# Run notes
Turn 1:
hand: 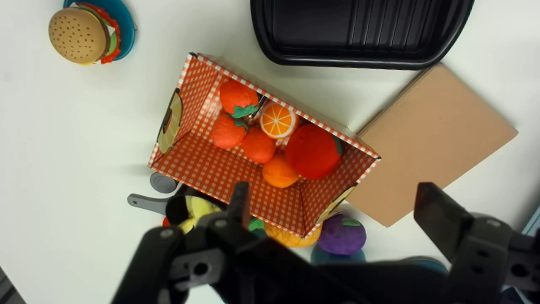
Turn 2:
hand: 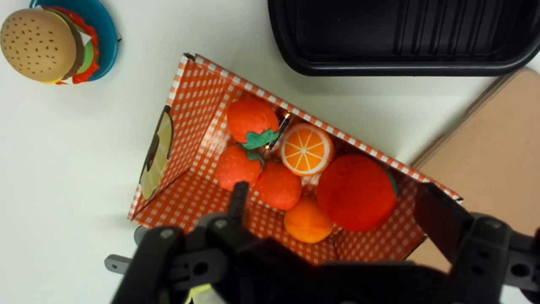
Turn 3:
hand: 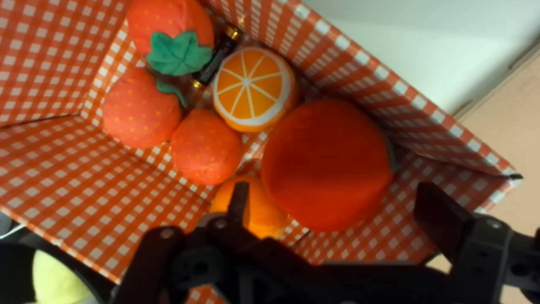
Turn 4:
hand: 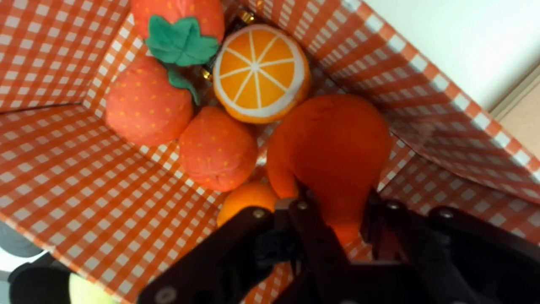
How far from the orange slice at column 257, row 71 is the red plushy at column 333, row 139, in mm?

59

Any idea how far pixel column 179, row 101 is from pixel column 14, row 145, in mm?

100

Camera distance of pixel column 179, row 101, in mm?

175

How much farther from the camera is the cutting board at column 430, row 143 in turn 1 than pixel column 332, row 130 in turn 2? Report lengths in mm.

217

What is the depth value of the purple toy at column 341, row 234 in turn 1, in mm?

532

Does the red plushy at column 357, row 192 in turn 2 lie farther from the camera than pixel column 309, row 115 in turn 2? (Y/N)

Y.

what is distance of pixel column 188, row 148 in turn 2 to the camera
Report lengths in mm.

341

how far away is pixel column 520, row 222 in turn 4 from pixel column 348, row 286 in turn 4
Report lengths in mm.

107

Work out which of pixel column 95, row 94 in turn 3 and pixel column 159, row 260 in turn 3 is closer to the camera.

pixel column 159, row 260 in turn 3

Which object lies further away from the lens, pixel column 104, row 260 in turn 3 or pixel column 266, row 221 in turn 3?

pixel column 266, row 221 in turn 3

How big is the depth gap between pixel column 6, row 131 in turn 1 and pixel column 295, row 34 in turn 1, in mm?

124

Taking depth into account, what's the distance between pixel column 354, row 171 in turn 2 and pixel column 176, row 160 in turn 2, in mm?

184

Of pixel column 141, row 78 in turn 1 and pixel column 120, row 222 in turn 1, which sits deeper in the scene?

pixel column 120, row 222 in turn 1

